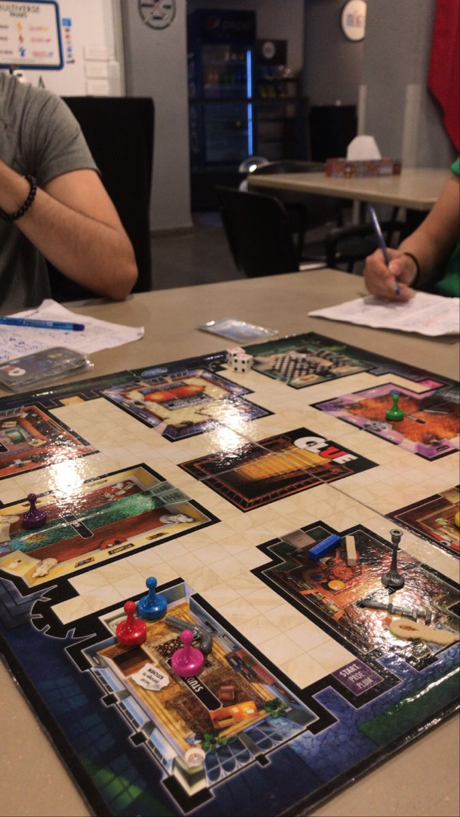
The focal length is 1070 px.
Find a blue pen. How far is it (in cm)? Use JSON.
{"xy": [381, 242], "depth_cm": 155.1}
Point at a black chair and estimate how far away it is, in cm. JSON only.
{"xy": [118, 173], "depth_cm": 219.7}
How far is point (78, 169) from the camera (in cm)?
163.6
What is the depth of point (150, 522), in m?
1.136
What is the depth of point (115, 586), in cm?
108.6
